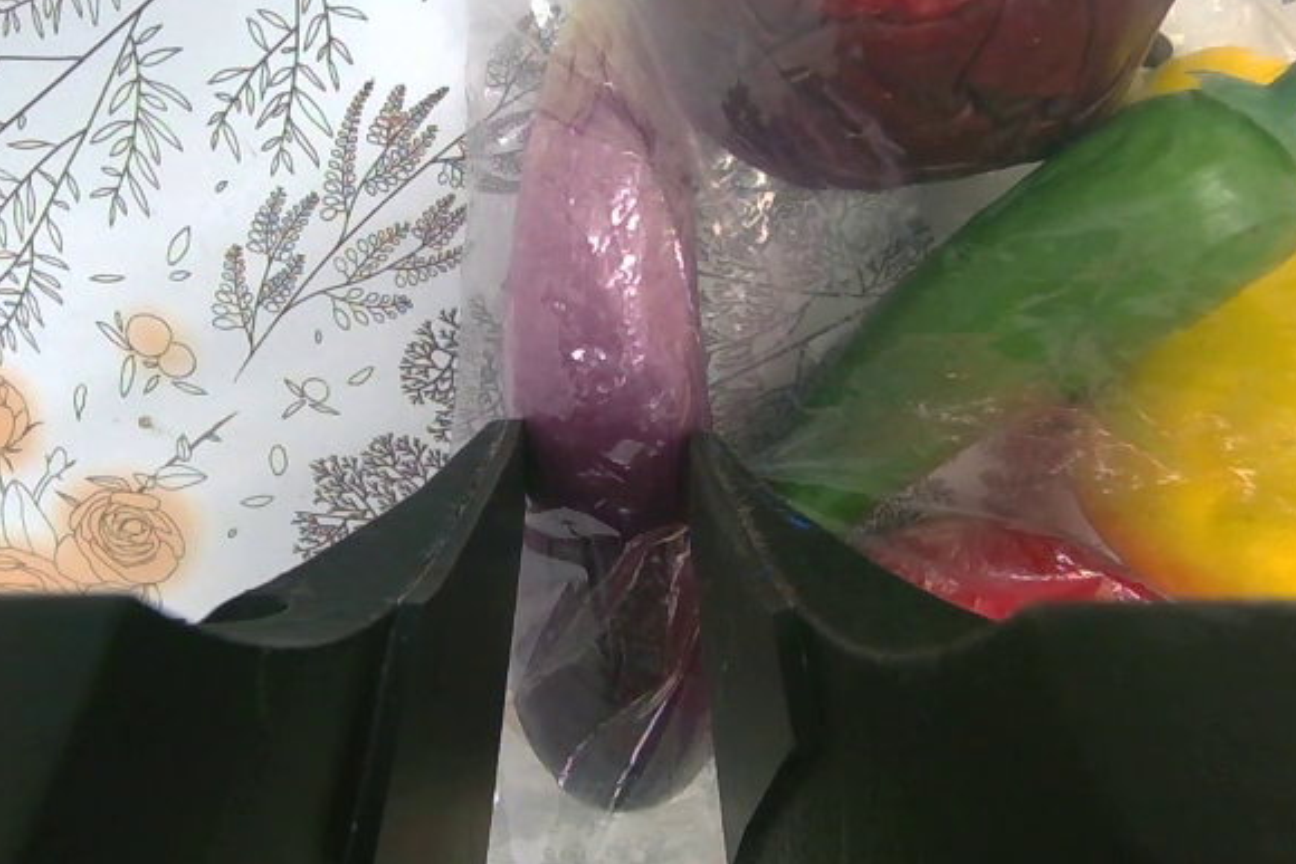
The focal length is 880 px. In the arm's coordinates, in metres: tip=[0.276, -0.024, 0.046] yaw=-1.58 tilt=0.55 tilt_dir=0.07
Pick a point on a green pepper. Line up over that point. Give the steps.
Green pepper: at (1033, 275)
Where the gripper would land: (604, 446)
Gap right in the image ≈ 0.057 m
Gap up in the image ≈ 0.037 m
Image right, in the arm's axes = (cos(yaw), sin(yaw)) = (cos(-1.58), sin(-1.58)) = (-0.009, -1.000)
Image up, in the arm's axes = (-sin(yaw), cos(yaw)) = (1.000, -0.009)
Move = gap right × image right + gap up × image up = 0.057 × (-0.009, -1.000) + 0.037 × (1.000, -0.009) = (0.036, -0.057) m
New position = tip + move = (0.276, -0.024) + (0.036, -0.057) = (0.312, -0.081) m
Distance to move = √(0.036² + (-0.057)²) = 0.067 m
Lined up to begin with (within 0.02 m)? 0.067 ≥ 0.02, so no
